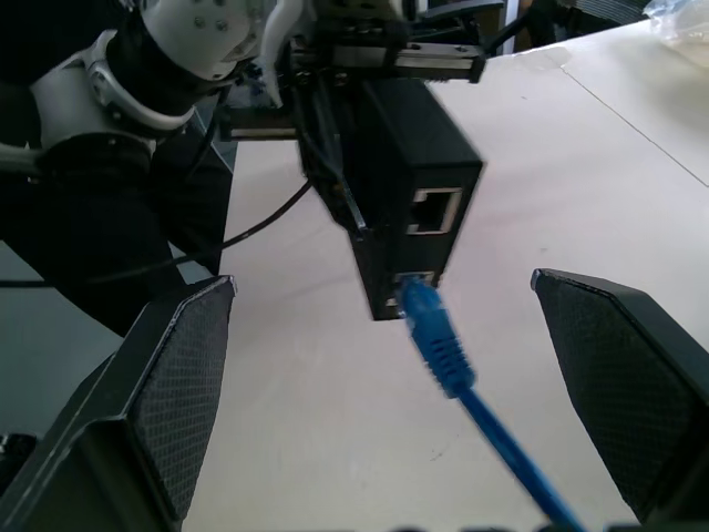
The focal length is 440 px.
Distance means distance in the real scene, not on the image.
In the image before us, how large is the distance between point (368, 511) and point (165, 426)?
6.83 inches

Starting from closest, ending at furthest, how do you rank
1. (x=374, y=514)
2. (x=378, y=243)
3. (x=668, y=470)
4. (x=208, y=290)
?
(x=668, y=470)
(x=208, y=290)
(x=378, y=243)
(x=374, y=514)

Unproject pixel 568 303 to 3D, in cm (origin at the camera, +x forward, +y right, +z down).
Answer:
(8.7, 4.4, 0.8)

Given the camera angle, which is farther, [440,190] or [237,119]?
[237,119]

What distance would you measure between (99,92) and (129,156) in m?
0.037

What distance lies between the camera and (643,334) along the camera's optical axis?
0.220ft

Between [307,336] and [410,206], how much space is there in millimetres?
197

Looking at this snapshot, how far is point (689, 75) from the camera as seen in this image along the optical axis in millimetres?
422

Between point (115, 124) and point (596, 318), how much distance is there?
25.8cm

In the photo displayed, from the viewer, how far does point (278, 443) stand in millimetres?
243

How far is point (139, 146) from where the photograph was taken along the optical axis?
0.258 m

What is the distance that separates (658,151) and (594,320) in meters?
0.369

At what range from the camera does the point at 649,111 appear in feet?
1.317

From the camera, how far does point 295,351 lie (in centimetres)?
28.5

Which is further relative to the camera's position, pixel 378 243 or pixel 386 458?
pixel 386 458

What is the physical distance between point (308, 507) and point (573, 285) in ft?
0.605

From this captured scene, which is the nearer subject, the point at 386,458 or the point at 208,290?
the point at 208,290

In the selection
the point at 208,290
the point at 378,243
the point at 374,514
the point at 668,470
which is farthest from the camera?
the point at 374,514

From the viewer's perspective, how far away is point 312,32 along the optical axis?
0.455 ft

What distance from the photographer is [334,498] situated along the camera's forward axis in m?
0.215

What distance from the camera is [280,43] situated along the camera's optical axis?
14.9cm

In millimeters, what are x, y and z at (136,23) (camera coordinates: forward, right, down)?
(213, -105, -119)

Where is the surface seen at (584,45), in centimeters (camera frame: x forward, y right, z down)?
(51.4, 28.0, -26.1)
